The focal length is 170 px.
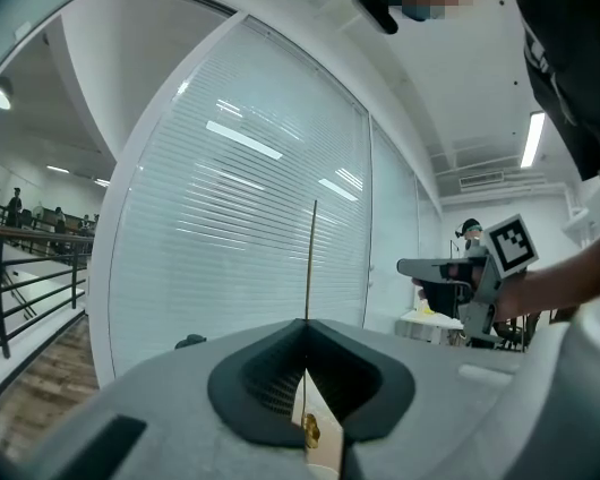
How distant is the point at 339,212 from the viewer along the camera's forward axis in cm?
80.9

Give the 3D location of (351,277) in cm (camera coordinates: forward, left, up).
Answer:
(85.0, -26.6, -19.7)

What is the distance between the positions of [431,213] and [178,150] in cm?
320.7

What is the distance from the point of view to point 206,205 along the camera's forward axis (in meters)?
0.45

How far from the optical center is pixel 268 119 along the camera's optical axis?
58.0 centimetres

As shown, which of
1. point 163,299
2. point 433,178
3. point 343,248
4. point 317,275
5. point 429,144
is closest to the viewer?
point 163,299

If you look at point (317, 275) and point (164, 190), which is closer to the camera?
point (164, 190)

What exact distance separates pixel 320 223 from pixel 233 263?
39.8 centimetres

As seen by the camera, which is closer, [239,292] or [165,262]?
[165,262]

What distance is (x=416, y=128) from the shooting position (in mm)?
2192

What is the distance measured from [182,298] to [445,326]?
5.170 feet

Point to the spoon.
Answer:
(310, 256)

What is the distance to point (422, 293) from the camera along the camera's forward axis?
231 millimetres

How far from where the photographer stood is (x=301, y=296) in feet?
2.13

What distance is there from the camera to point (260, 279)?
54.9 centimetres

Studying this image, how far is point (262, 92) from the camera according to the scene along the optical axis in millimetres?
559

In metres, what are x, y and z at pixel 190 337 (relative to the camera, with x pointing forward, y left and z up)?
(0.276, 0.213, -0.191)

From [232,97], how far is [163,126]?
270 millimetres
